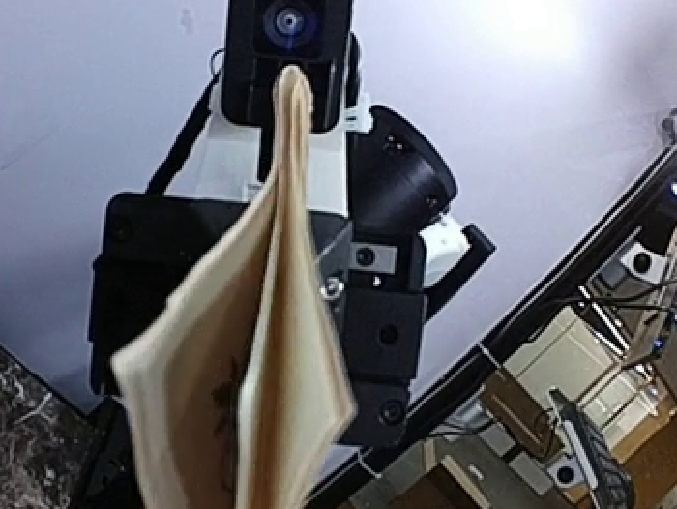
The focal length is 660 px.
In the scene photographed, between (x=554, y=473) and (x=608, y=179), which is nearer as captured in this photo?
(x=608, y=179)

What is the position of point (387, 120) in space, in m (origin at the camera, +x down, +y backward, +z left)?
(-0.057, -0.280, -0.022)

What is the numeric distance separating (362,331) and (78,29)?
0.573 metres

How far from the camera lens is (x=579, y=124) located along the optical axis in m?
0.731

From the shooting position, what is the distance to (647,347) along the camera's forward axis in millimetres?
627

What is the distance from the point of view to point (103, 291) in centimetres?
18.9

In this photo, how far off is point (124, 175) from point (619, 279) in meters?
0.596

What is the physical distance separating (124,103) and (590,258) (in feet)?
1.841

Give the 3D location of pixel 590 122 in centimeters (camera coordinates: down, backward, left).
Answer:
(-15.1, -73.2, -29.8)

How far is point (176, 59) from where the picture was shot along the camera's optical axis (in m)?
0.655

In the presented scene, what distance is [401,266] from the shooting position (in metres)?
0.210

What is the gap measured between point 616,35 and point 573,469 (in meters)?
0.547

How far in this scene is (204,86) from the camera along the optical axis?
66.5 cm

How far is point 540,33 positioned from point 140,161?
46.4 cm

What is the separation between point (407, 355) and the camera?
0.201 meters

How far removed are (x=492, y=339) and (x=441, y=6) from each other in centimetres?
38.4

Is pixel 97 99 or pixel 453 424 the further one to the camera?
pixel 453 424

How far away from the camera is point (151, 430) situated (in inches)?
2.69

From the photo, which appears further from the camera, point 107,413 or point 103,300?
point 107,413

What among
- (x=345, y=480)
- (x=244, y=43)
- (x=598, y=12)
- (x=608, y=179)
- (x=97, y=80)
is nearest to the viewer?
(x=244, y=43)

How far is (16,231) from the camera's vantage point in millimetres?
674

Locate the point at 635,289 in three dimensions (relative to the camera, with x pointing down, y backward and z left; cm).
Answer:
(4.2, -77.2, -37.0)

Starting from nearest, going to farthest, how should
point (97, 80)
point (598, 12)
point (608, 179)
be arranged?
point (97, 80), point (598, 12), point (608, 179)
